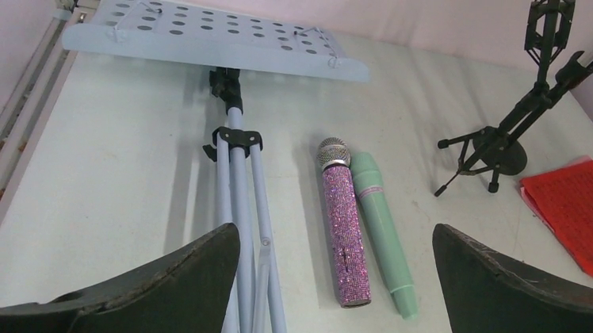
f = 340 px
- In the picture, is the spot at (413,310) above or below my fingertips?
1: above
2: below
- 2
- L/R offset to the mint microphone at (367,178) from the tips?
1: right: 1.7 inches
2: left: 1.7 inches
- 1
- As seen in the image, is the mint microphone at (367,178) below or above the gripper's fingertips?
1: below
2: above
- 2
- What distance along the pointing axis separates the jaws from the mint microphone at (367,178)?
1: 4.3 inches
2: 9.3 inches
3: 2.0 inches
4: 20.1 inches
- 2
